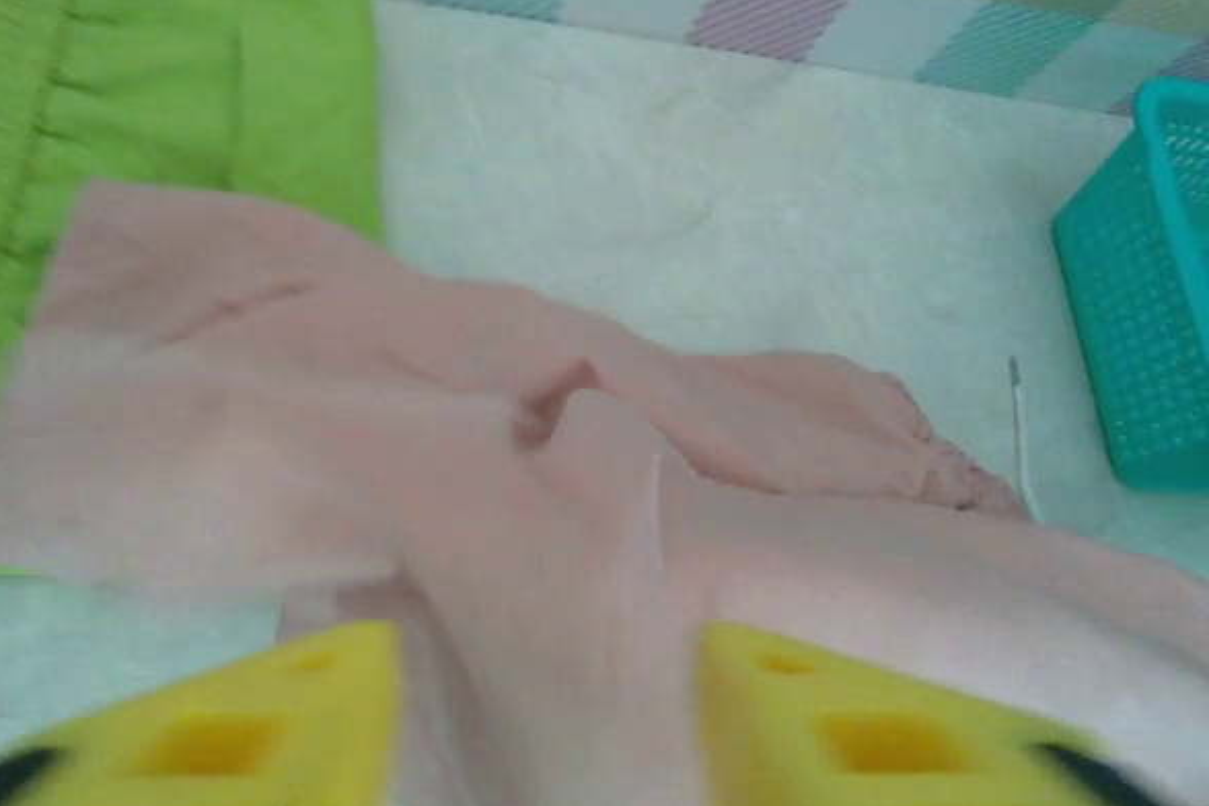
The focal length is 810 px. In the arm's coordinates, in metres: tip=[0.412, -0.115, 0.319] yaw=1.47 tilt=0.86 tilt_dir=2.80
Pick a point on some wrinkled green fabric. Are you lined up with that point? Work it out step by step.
Wrinkled green fabric: pixel (225, 77)
Where the gripper would land if lowered straight down: (366, 672)
Gap right in the image ≈ -0.090 m
Gap up in the image ≈ 0.263 m
Image right, in the arm's axes = (cos(yaw), sin(yaw)) = (cos(1.47), sin(1.47)) = (0.101, 0.995)
Image up, in the arm's axes = (-sin(yaw), cos(yaw)) = (-0.995, 0.101)
Move = gap right × image right + gap up × image up = -0.090 × (0.101, 0.995) + 0.263 × (-0.995, 0.101) = (-0.271, -0.063) m
Goal = tip + move = (0.412, -0.115) + (-0.271, -0.063) = (0.141, -0.178) m
Length of the move = √((-0.271)² + (-0.063)²) = 0.278 m
Lined up (within 0.02 m)? 0.278 ≥ 0.02, so no
